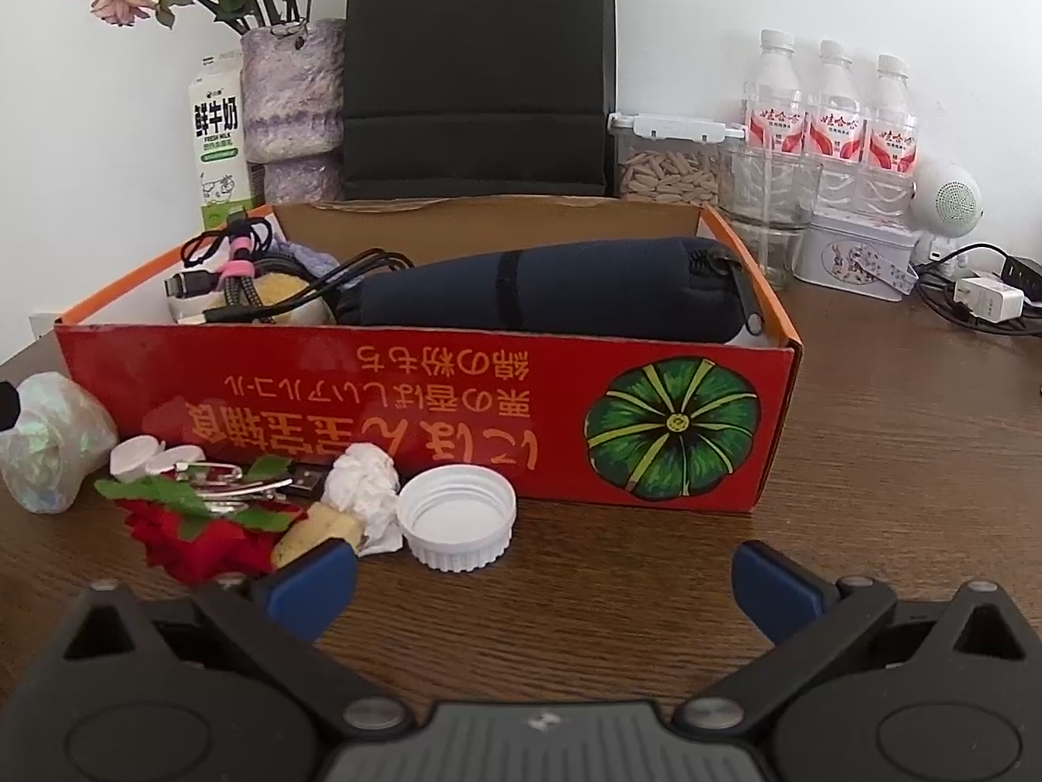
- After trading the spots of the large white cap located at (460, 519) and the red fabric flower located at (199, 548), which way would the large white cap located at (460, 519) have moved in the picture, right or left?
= left
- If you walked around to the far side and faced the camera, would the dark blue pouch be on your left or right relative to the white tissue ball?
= left
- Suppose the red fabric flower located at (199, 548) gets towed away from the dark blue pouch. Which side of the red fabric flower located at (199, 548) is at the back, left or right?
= right
